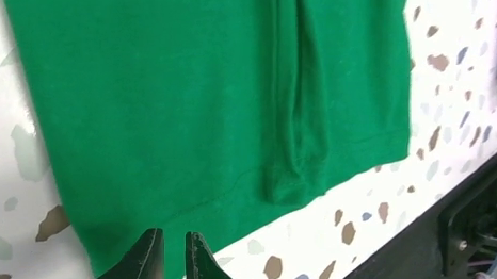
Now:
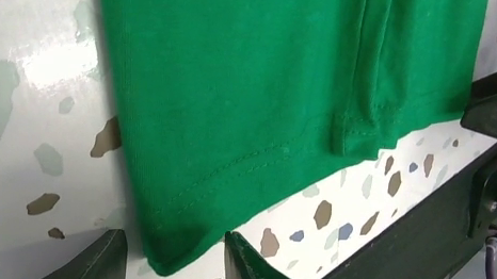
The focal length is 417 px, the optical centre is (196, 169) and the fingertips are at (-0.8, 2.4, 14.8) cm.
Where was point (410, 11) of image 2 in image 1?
[318, 77]
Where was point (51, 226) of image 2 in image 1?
out of view
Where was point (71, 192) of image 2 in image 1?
[22, 271]
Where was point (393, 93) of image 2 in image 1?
[316, 146]
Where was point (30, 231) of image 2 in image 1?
out of view
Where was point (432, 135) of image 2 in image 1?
[382, 184]
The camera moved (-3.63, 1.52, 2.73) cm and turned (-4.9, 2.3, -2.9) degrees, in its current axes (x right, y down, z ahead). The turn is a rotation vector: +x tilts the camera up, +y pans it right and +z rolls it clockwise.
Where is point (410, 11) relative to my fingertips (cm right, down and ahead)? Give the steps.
Match in image 1: (318, 77)
Lens distortion: small
With the camera's turn undone = (318, 77) rotated by (4.9, -2.3, 2.9) degrees = (308, 46)
Parallax in x = 308 − 410 = -102 px
Pixels from centre = 308 − 196 = 112 px
Depth = (focal length × move right − pixels from centre × move ahead) / parallax = (417 × (-3.63) − 112 × 2.73) / (-102) = (-1513.71 − 305.76) / (-102) = -1819.47 / (-102) = 17.8 cm
Right of the camera ≈ 9.2 cm
Down from the camera ≈ -6.9 cm
From the fingertips = (right, down, depth) − fingertips = (9.2, -6.9, 17.8) − (-0.8, 2.4, 14.8) = (10.0, -9.3, 3.0) cm
If I closed now, would that point be between the fingertips? no
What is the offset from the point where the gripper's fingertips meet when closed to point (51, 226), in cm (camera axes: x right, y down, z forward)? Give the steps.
Match in image 1: out of view, so can't triangulate
Depth ≈ 13.4 cm
Right of the camera = (x − centre x) × depth / focal length = (51 − 196) × 13.4 / 417 = -4.7 cm
Down from the camera = (y − centre y) × depth / focal length = (226 − 169) × 13.4 / 417 = 1.8 cm
From the fingertips = (right, down, depth) − fingertips = (-4.7, 1.8, 13.4) − (-0.8, 2.4, 14.8) = (-3.9, -0.6, -1.4) cm
If I closed now, would that point be between the fingertips? maybe
